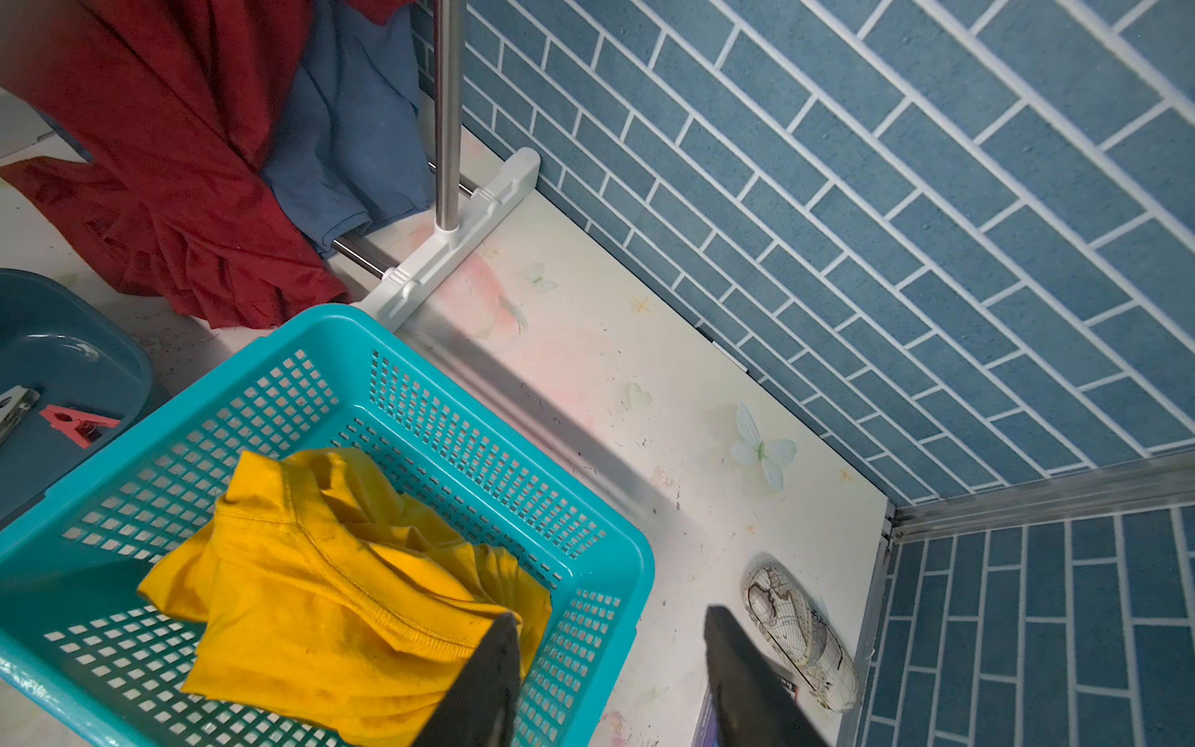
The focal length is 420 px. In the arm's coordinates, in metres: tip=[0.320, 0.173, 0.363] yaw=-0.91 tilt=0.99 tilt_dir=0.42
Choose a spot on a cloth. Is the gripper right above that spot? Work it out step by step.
Cloth: pixel (346, 600)
Spot straight below the gripper: (474, 624)
Gap right in the image ~ -0.092 m
Gap up in the image ~ 0.012 m
Image right, in the arm's axes = (cos(yaw), sin(yaw)) = (cos(-0.91), sin(-0.91)) = (0.614, -0.790)
Image up, in the arm's axes = (-sin(yaw), cos(yaw)) = (0.790, 0.614)
Move = gap right * image right + gap up * image up = -0.092 * (0.614, -0.790) + 0.012 * (0.790, 0.614) = (-0.047, 0.080) m
Goal = tip + move = (0.320, 0.173) + (-0.047, 0.080) = (0.273, 0.253) m
Length of the move = sqrt((-0.047)**2 + 0.080**2) = 0.093 m
Lined up (within 0.02 m)? 0.093 >= 0.02, so no
